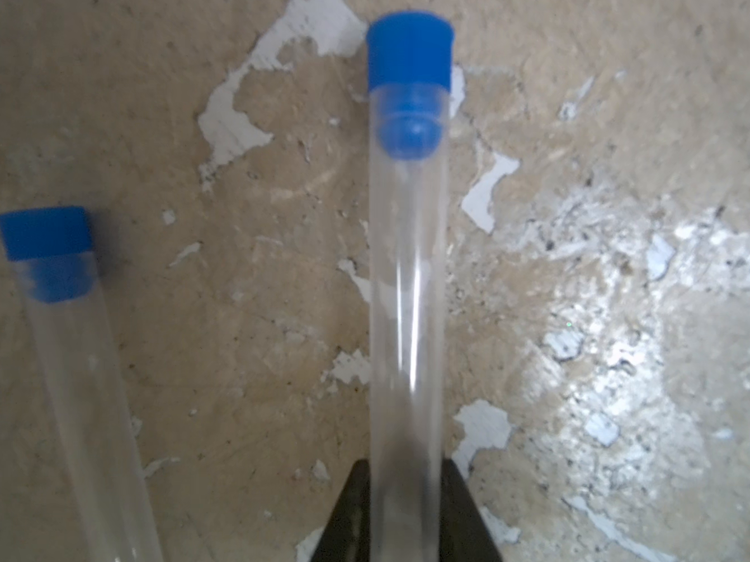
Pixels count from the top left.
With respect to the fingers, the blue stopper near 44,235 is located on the left.
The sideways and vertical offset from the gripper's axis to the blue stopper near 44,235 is 82 mm left and 56 mm up.
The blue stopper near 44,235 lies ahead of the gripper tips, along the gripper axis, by 18 mm.
